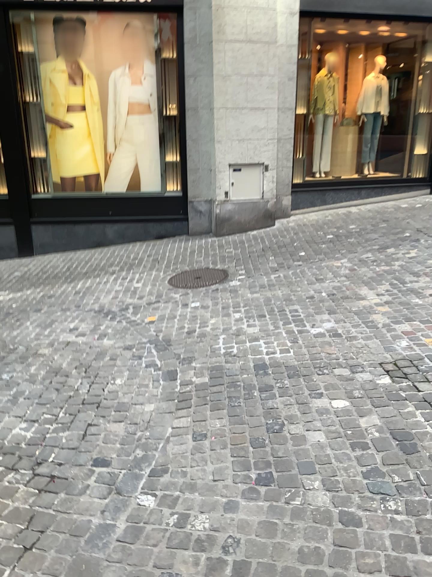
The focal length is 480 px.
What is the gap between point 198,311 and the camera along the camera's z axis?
4484 mm

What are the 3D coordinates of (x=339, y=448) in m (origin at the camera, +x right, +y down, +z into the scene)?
(0.61, 0.81, 2.34)

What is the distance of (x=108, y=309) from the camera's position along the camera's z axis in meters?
4.74

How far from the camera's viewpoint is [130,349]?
3.75 m

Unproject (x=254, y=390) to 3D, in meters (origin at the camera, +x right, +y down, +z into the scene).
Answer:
(0.24, 0.67, 2.98)

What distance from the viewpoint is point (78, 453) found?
2.45 metres

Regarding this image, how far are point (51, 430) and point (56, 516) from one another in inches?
26.8

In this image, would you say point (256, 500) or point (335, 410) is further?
point (335, 410)

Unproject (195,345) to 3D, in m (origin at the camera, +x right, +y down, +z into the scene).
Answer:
(-0.15, 0.49, 3.75)

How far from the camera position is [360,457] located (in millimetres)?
2266

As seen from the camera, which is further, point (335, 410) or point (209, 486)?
point (335, 410)

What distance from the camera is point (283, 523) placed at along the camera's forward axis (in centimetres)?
193

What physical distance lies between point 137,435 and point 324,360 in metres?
1.36

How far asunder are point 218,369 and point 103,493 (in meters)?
1.30

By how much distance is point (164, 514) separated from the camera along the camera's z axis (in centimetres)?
203

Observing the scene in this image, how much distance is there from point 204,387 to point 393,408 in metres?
1.14

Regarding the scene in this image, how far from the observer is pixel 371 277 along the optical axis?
486cm

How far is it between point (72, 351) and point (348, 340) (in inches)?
83.0

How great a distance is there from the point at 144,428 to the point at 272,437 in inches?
28.2

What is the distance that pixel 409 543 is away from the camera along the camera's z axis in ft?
5.91
